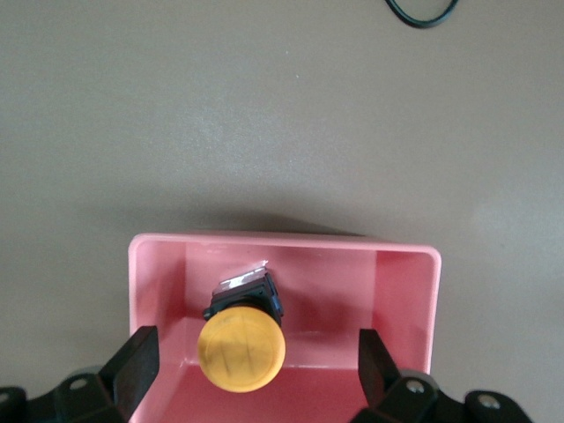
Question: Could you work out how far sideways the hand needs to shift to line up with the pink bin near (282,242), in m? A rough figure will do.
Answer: Right by 0.01 meters.

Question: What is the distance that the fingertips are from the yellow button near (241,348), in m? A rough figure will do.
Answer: 0.02 meters.

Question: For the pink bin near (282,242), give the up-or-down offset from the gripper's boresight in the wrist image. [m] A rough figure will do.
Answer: Up by 0.05 meters.

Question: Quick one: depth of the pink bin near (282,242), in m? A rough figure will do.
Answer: 0.16 meters.

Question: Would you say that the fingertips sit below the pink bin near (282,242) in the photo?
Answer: Yes.

